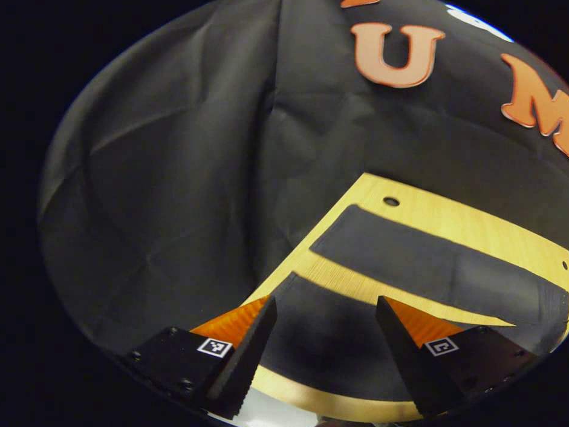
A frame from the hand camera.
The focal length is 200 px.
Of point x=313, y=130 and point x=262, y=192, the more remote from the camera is point x=262, y=192.
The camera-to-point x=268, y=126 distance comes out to 66.6 cm.
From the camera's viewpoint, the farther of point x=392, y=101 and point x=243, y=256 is point x=243, y=256.
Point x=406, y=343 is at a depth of 6.2 cm.
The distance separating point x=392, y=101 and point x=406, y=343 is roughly 61.4 cm.
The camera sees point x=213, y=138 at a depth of 55.2 cm.
